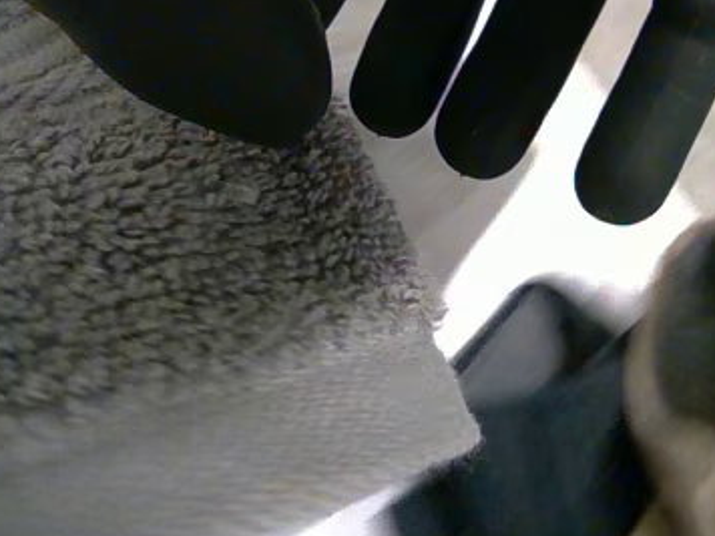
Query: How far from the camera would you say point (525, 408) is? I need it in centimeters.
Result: approx. 18.0 centimeters
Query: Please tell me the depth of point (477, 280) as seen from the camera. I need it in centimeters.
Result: approx. 28.6 centimeters
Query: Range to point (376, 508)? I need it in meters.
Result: approx. 0.197 meters
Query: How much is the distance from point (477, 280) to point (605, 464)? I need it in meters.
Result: approx. 0.118 meters
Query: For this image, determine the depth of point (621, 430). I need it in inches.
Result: approx. 7.0 inches
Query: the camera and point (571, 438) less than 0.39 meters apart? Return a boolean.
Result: true
